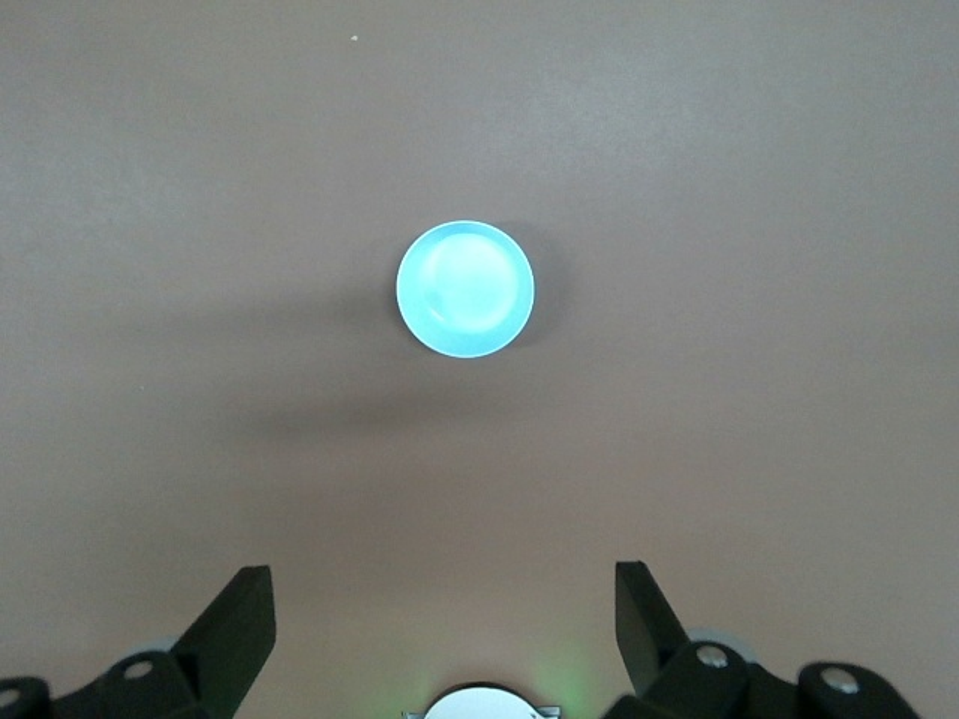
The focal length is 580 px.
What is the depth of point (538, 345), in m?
0.566
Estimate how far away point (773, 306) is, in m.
0.547
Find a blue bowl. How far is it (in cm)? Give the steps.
Position in the image: (466, 291)
Opposite edges: (396, 289), (535, 289)
Size in the image = 535 - 396 = 139 px
Actual size ≈ 12.8 cm
Depth = focal length · actual size / size in the image = 580 · 12.8 / 139 = 53.4 cm
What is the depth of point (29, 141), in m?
0.527
